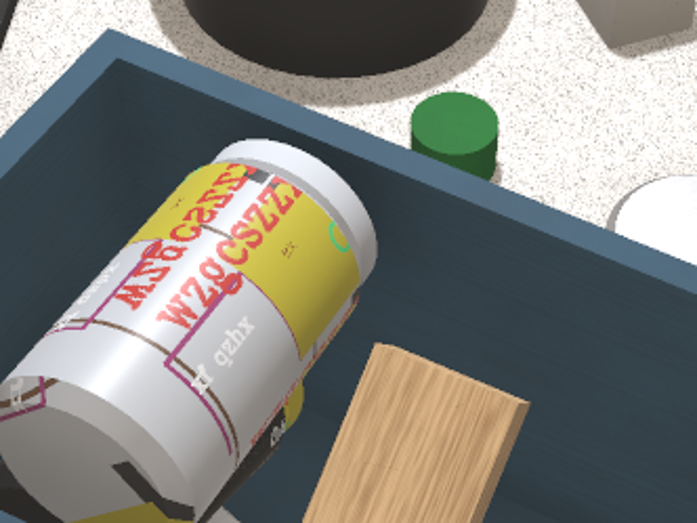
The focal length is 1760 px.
From where the camera sits, does the cap at (456, 133) lie nearer than the jar at (185, 345)?
A: No B: Yes
A

Would you say the point at (143, 131) lies more than 50 in from where the camera is?
A: Yes B: No
B

i need the depth for the point at (150, 32)
A: 36 in B: 23 in
A

What's the distance to the block at (402, 496) from the camera position?
A: 9 in B: 14 in C: 23 in D: 6 in
C

